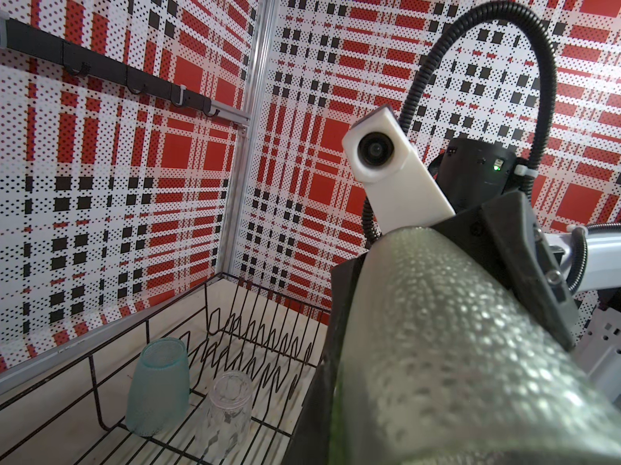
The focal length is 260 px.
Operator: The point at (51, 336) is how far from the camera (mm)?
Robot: Approximately 531 mm.
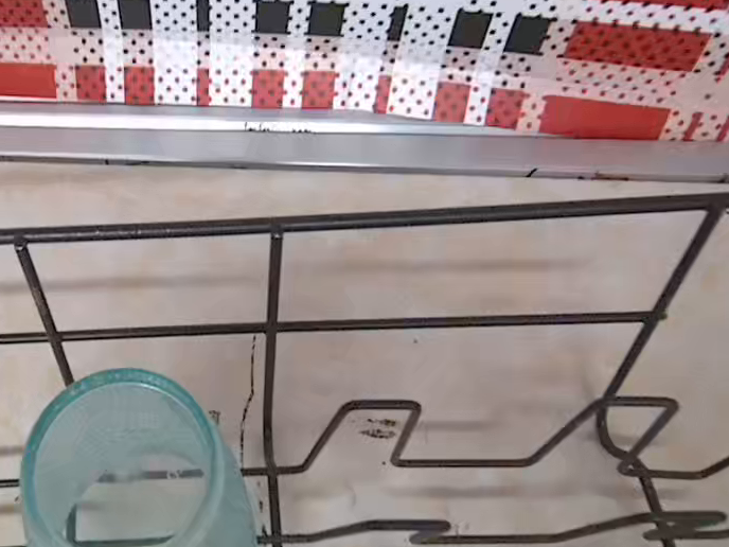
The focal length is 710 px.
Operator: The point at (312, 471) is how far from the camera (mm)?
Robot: Approximately 306 mm.
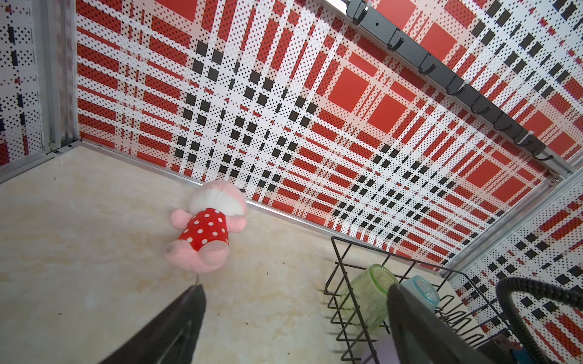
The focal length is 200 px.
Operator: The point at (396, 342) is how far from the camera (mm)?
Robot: Approximately 85 mm.
